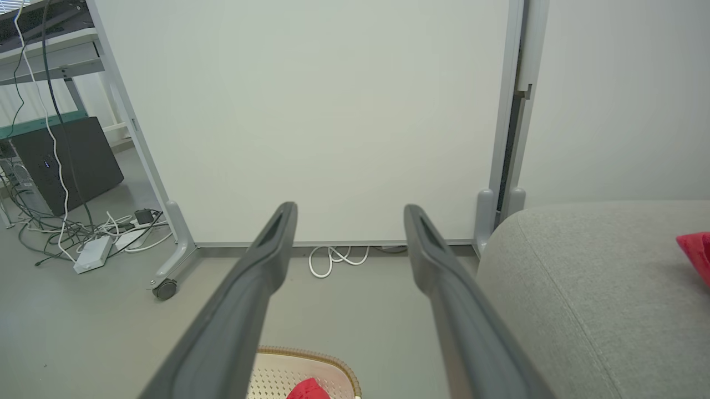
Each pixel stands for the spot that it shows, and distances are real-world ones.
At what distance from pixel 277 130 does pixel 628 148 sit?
88.0 cm

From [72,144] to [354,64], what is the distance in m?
1.907

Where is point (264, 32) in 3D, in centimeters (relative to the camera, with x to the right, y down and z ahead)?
(-20.3, -38.0, 61.5)

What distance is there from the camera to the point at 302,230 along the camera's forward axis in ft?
2.809

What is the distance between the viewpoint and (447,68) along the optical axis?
605mm

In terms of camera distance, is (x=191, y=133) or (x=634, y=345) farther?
(x=191, y=133)

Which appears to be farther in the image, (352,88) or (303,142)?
(303,142)

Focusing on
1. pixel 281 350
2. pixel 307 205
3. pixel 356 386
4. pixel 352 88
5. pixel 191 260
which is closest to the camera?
pixel 356 386

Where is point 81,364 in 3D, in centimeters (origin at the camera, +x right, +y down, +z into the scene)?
(-67.9, 42.0, 63.2)

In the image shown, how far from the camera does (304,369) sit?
457mm

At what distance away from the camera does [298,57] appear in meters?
0.631

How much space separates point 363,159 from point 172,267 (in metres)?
0.686

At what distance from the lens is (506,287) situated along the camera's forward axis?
1.218 ft

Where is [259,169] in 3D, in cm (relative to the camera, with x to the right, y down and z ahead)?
(-26.7, -8.0, 77.9)

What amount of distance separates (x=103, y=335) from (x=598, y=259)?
3.609 ft

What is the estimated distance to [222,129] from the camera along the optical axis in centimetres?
73.6

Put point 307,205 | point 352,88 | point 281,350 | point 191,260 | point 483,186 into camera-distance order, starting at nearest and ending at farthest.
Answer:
point 281,350
point 352,88
point 483,186
point 307,205
point 191,260

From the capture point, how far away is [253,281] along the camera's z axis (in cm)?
7.1

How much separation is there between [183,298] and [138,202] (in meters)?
1.092

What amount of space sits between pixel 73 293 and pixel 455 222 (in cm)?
128.0

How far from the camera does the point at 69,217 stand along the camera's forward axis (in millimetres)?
1423

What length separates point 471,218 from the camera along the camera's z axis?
2.537ft

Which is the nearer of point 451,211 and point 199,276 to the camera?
point 451,211
